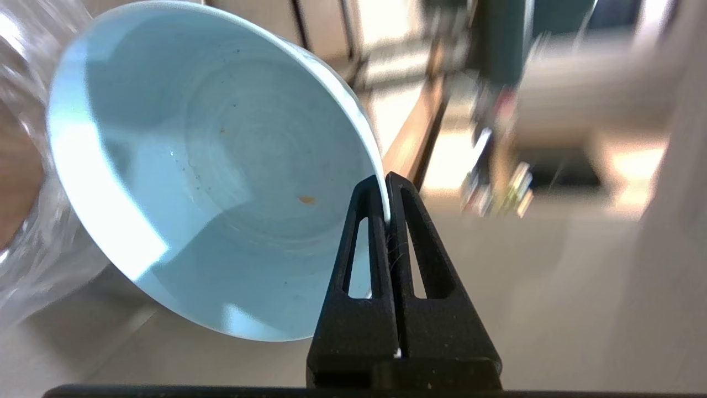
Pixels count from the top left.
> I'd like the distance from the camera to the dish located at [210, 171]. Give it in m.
Estimated at 0.161m.
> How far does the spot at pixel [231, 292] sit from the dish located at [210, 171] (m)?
Approximately 0.056m.
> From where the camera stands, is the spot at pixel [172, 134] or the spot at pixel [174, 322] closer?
The spot at pixel [172, 134].
